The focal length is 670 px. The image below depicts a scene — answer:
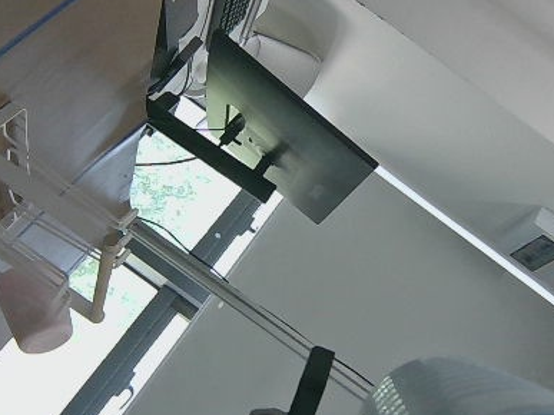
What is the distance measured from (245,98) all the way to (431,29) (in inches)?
56.55

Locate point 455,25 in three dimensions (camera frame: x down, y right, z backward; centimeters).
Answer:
(-65.4, 64.0, -233.6)

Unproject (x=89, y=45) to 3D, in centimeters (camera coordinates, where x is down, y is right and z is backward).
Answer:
(-17.8, -20.5, -73.6)

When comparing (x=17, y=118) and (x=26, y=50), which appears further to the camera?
(x=17, y=118)

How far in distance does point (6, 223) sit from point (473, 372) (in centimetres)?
75.6

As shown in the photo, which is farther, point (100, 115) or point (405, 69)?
point (405, 69)

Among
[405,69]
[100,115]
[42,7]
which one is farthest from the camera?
[405,69]

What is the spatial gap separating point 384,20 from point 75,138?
1628mm

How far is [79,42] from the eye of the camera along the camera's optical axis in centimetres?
70.8

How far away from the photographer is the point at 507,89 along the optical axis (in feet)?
7.499

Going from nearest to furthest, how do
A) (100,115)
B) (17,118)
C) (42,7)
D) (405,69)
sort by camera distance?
(42,7)
(17,118)
(100,115)
(405,69)

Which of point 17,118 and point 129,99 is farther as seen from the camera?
point 129,99

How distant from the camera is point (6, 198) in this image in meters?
0.810

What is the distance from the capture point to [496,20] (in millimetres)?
2385

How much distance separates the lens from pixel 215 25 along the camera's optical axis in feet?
4.625

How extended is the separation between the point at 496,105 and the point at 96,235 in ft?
6.307

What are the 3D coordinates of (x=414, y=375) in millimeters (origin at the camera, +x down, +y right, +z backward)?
(53, 43, -210)

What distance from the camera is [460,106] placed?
236.9 cm

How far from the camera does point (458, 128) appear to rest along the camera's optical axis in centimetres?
245.4

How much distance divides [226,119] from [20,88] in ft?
1.970

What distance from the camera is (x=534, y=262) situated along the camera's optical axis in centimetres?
267.4

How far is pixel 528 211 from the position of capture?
8.428 ft

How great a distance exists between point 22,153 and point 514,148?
199.4 cm
